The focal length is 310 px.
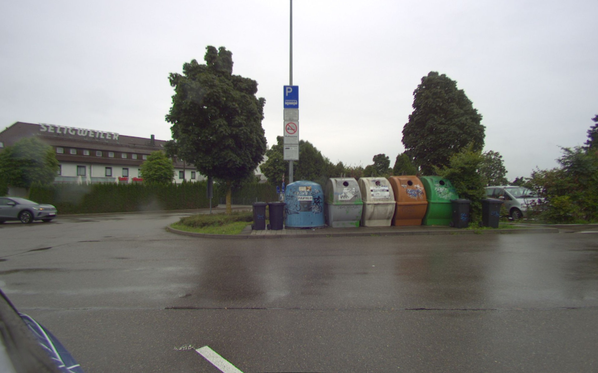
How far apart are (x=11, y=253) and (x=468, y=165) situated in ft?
43.7

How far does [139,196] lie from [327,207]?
27.2m

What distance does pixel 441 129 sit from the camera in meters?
14.2

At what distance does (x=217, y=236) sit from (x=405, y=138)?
35.8ft

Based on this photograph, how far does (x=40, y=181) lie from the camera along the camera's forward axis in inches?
1236

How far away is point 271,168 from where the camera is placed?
26.8m

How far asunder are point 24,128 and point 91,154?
371 inches

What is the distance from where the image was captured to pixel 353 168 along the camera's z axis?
12.5 m

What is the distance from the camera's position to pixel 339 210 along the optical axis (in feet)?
33.2

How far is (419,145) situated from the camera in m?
15.0

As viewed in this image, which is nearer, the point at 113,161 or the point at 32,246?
the point at 32,246

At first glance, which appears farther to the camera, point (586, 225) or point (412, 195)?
point (586, 225)

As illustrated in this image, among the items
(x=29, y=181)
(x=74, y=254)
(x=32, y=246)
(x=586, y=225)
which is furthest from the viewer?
(x=29, y=181)

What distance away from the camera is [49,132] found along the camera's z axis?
4814 centimetres

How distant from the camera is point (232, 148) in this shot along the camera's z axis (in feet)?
40.9

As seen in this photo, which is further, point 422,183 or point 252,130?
point 252,130

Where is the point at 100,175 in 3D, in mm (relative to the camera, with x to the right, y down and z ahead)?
(-31479, -1643, 50442)

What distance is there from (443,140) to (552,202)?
15.2 ft

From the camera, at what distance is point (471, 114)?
14190 millimetres

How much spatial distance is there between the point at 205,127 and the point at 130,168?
46.3 m

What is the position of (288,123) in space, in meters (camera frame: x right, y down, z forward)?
(-0.23, -2.33, 12.06)

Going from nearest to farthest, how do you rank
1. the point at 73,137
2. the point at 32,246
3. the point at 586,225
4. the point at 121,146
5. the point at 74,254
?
the point at 74,254
the point at 32,246
the point at 586,225
the point at 73,137
the point at 121,146

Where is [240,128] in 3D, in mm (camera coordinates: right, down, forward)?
(-2063, -2118, 11821)
